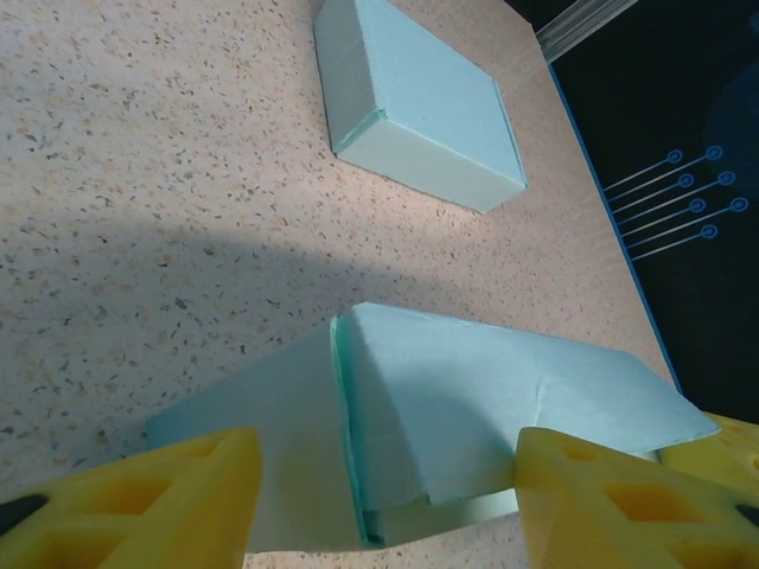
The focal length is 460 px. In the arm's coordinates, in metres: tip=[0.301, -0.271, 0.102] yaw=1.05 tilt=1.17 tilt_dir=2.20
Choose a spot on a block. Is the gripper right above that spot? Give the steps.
Block: pixel (418, 115)
Spot straight below the gripper: (385, 453)
Error right in the picture ≈ 0.070 m
Error up in the picture ≈ 0.199 m
Picture right, in the arm's axes = (cos(yaw), sin(yaw)) = (cos(1.05), sin(1.05)) = (0.498, 0.867)
Picture up, in the arm's axes = (-sin(yaw), cos(yaw)) = (-0.867, 0.498)
Move = error right × picture right + error up × picture up = 0.070 × (0.498, 0.867) + 0.199 × (-0.867, 0.498) = (-0.138, 0.160) m
Goal = tip + move = (0.301, -0.271) + (-0.138, 0.160) = (0.163, -0.111) m
Distance to move = √((-0.138)² + 0.160²) = 0.211 m
Lined up (within 0.02 m)? 0.211 ≥ 0.02, so no
